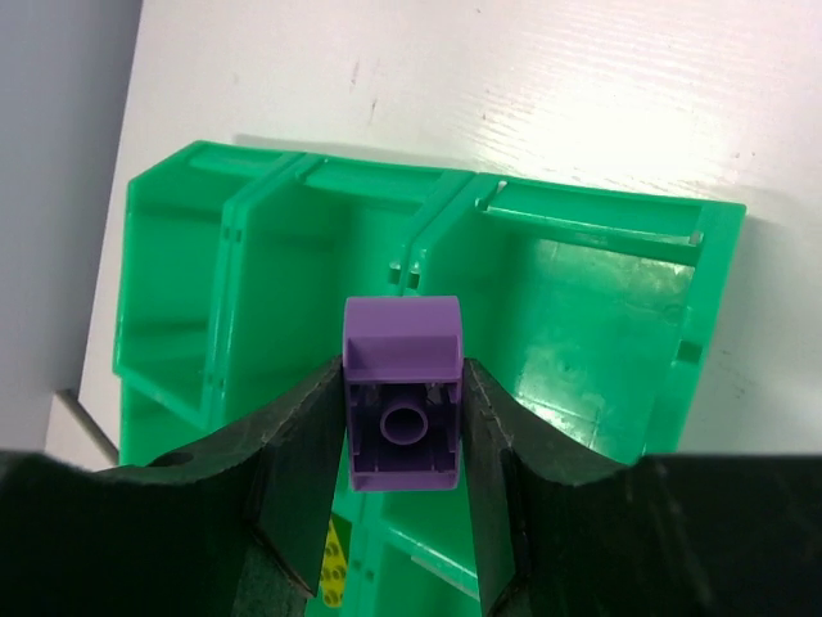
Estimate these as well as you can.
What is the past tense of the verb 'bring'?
Brought
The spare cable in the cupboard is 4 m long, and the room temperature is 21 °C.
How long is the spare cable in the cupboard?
The spare cable is 4 m long.
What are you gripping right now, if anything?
A purple toy brick
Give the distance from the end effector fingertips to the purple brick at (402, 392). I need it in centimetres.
0.8
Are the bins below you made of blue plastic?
No, the bins are green, not blue.
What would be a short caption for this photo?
Purple brick held above green bins
